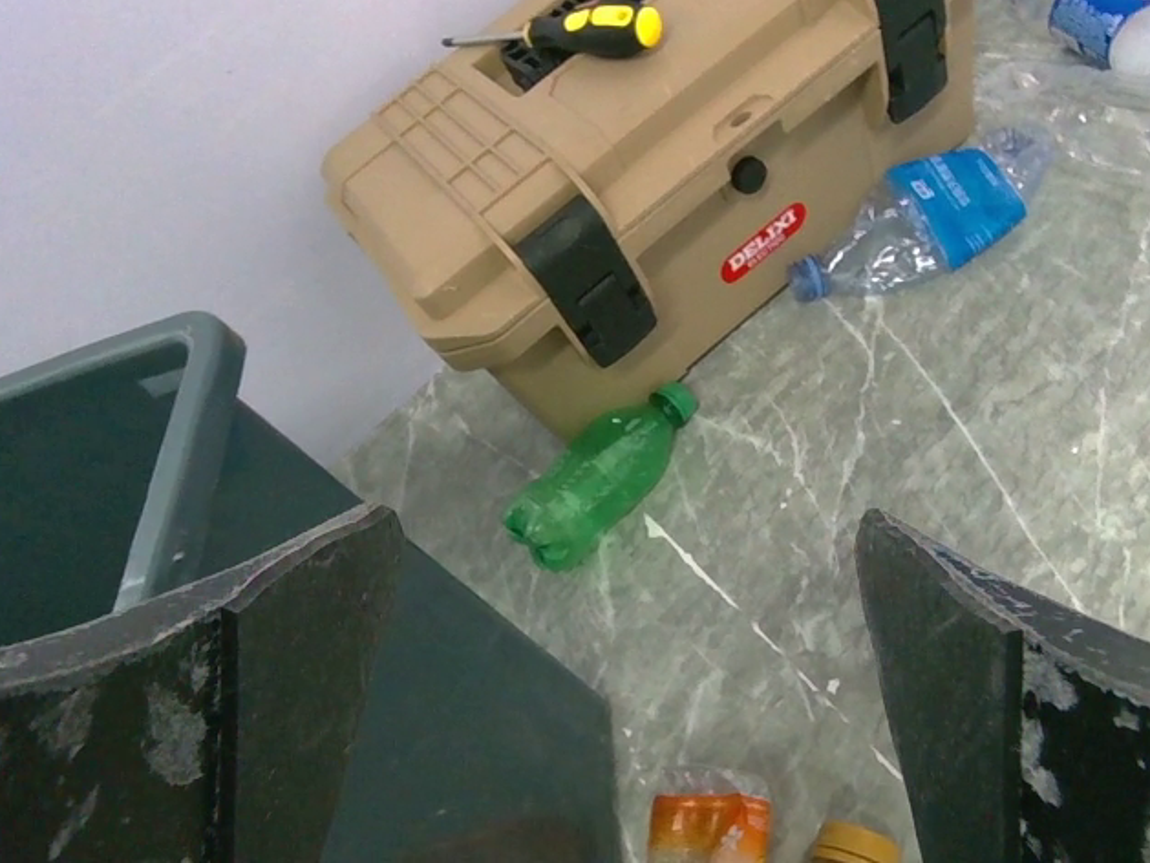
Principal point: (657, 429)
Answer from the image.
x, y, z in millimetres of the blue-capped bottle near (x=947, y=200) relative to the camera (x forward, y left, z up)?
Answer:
(561, -207, 163)
